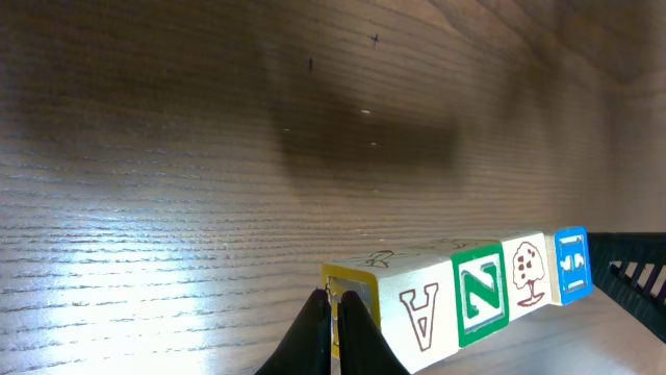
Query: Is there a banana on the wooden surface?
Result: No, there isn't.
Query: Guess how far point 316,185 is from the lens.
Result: Looking through the camera, point 316,185 is about 17.0 cm away.
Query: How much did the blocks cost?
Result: Can't tell from the photo.
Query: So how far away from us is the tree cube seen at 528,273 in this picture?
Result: From the viewpoint of this photo, the tree cube seen at 528,273 is 12.5 cm away.
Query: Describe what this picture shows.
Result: A row of printed toy blocks sits on a brown wood-grain surface, with dark gripper tips at the bottom edge and a black slotted object at the right.
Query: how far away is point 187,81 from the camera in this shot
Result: Seen from the camera, point 187,81 lies at a depth of 13.0 cm.
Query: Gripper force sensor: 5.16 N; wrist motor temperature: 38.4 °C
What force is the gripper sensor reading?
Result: The gripper force sensor reads 5.16 N.
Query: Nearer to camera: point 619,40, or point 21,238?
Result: Depth-wise, of point 619,40 and point 21,238, the nearer is point 21,238.
